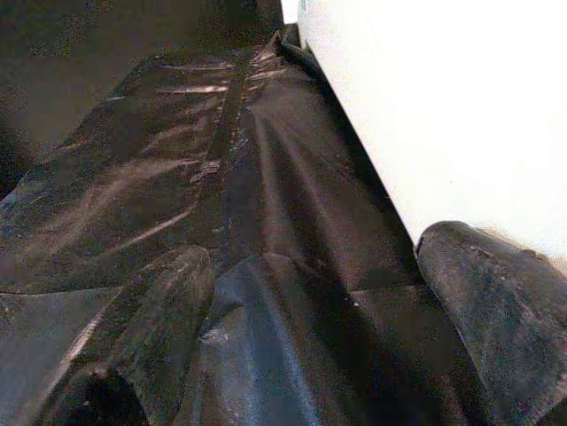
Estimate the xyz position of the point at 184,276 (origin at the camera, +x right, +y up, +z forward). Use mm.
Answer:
(-23, -15, 80)

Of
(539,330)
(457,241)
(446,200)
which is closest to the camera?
(539,330)

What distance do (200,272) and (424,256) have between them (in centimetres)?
6.0

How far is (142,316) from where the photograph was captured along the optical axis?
0.215ft

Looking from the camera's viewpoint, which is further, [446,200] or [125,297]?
[446,200]

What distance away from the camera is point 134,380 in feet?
0.20

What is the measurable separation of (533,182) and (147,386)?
0.09m

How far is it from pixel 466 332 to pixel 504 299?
0.02m

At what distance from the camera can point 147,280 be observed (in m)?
0.08

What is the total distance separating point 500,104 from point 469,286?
0.04 meters

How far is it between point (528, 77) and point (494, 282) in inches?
1.77

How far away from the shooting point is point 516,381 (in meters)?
0.07

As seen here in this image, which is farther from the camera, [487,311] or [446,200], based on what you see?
[446,200]

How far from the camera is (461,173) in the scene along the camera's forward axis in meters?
0.10

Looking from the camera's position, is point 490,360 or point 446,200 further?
point 446,200

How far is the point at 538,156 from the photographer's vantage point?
0.256 feet

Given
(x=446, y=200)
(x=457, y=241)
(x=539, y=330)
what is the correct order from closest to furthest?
1. (x=539, y=330)
2. (x=457, y=241)
3. (x=446, y=200)

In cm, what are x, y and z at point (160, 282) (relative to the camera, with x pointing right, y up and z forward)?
(-2.7, -1.5, 7.5)

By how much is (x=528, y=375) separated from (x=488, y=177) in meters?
0.05

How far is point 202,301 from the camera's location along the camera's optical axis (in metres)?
0.09

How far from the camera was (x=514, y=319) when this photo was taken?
65 millimetres

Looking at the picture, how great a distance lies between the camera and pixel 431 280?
98 mm

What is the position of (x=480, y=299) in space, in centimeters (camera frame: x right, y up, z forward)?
(4.0, -1.8, 7.5)
